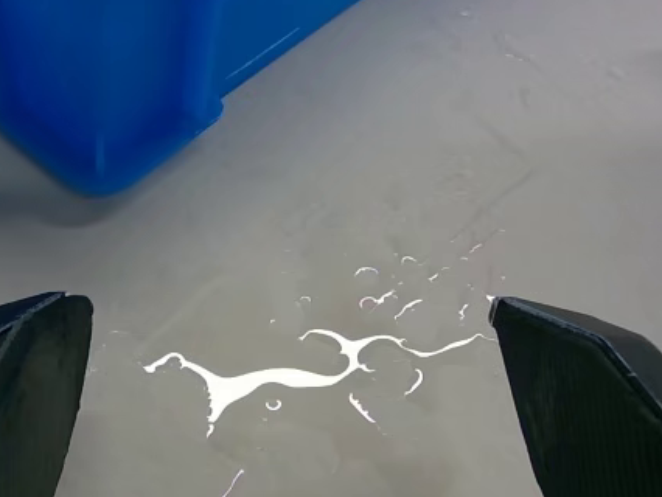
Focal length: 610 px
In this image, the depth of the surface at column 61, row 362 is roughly 0.083 metres.
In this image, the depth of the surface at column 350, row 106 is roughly 0.189 metres.
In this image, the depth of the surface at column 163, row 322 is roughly 0.130 metres.
